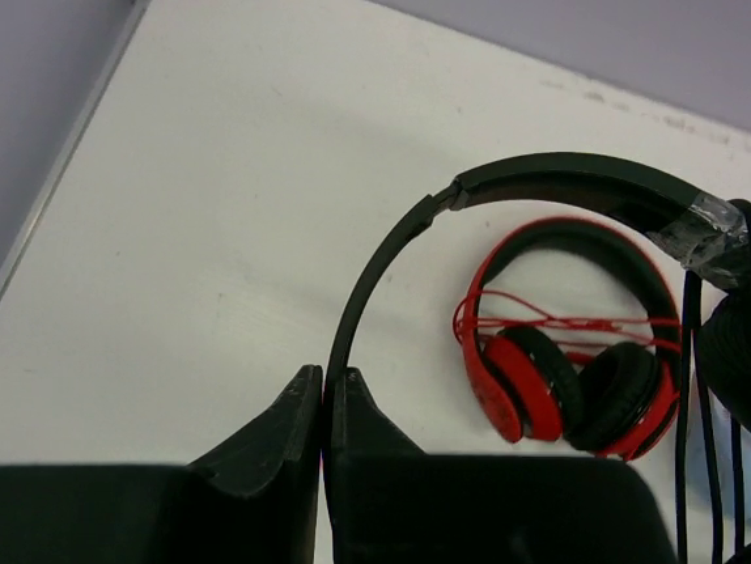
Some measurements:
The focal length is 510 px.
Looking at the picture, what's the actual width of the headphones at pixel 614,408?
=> Somewhere near 15.8 centimeters.
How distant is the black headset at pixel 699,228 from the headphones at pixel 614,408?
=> My estimate is 23.7 centimeters.
